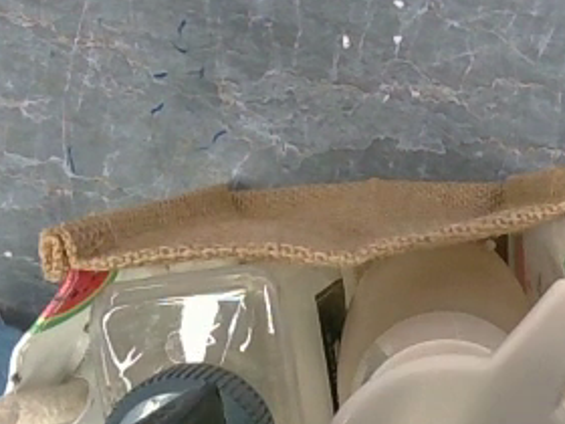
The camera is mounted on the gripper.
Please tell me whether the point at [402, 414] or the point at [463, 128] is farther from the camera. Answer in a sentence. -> I'd go with the point at [463, 128].
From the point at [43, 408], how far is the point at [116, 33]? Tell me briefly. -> Best guess: 194 mm.
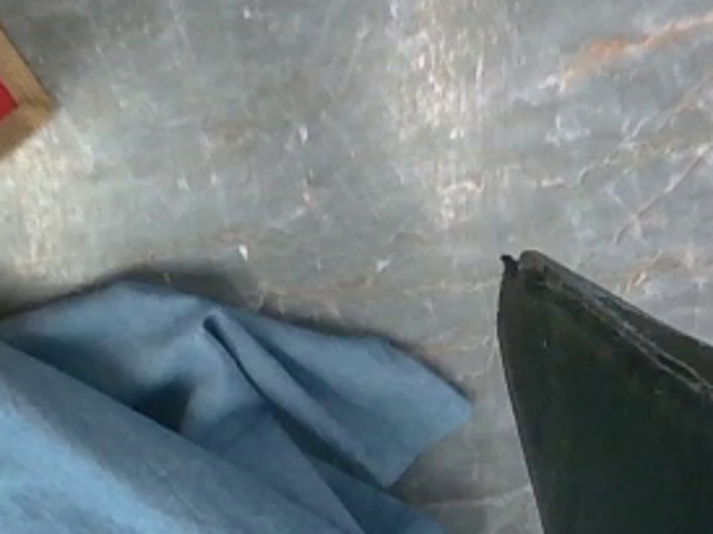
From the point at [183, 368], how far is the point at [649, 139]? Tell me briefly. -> Best guess: 190 mm.
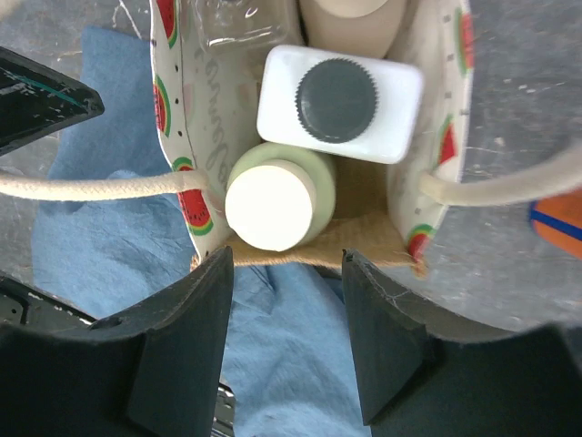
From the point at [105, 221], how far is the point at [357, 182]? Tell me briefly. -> Best guess: 217 mm.
